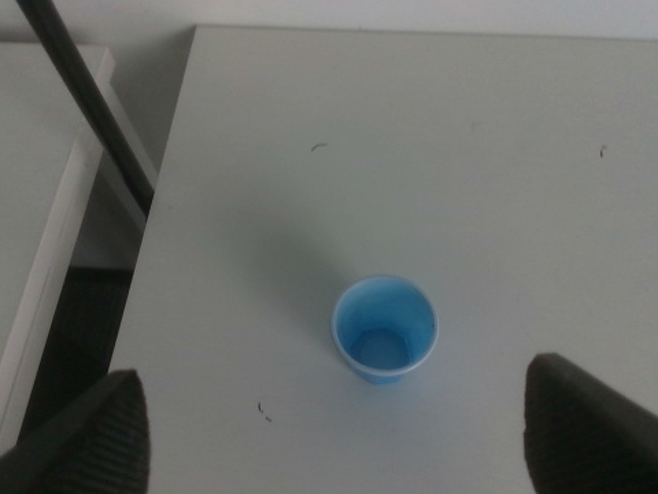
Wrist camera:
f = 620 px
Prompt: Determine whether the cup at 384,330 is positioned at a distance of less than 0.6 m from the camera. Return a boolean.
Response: true

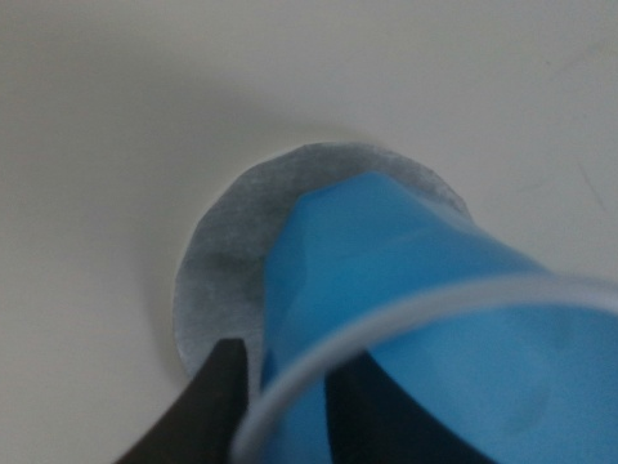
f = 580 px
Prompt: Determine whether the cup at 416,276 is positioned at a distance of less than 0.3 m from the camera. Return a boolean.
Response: true

